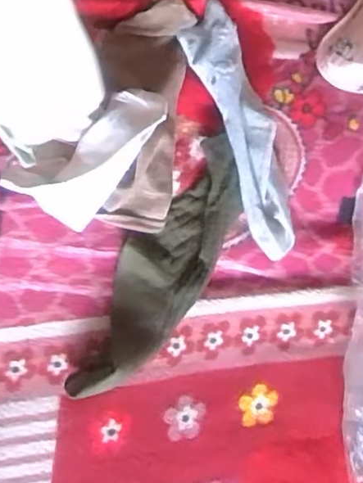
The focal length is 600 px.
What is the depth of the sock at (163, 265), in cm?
53.5
